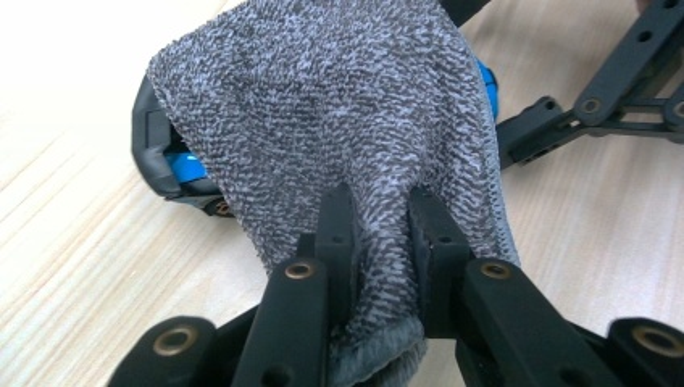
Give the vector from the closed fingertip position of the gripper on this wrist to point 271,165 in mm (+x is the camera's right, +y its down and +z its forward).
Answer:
(-32, -17, 1)

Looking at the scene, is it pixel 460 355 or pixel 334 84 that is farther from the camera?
pixel 334 84

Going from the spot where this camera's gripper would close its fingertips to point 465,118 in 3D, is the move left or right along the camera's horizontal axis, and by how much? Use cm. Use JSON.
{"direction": "right", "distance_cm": 2.7}

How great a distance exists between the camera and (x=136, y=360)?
5.3 centimetres

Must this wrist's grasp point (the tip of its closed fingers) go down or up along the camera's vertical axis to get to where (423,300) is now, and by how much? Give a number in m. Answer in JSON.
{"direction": "down", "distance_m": 0.017}

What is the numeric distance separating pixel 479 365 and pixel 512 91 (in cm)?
14.5

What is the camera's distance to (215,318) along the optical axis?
135mm

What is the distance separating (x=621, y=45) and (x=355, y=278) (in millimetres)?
111

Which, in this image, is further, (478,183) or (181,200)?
(181,200)

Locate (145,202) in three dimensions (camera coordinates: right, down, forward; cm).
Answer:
(-8.8, 0.4, 15.7)

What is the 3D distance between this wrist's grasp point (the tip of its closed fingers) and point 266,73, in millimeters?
59

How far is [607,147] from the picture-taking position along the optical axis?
0.156 meters

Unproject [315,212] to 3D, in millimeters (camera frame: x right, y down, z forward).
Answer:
(-9, 6, 113)

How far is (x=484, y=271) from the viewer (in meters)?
0.071

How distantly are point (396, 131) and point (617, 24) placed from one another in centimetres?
17.0

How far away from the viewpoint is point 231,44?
0.119 m

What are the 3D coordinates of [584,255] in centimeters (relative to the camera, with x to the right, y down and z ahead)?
(9.6, 2.5, 13.8)

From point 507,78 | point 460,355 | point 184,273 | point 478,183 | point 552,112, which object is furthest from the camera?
point 507,78

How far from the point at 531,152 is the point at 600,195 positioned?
45 millimetres

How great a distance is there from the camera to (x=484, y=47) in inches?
7.21

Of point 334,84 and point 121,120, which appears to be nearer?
point 334,84

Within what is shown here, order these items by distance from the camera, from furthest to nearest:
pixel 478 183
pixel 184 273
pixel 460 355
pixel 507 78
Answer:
pixel 507 78 > pixel 184 273 > pixel 478 183 > pixel 460 355

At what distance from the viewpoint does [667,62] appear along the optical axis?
0.108m

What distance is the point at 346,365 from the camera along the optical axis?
3.09 inches

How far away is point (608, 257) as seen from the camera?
0.450 ft

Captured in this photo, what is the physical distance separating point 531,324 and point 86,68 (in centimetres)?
23.7
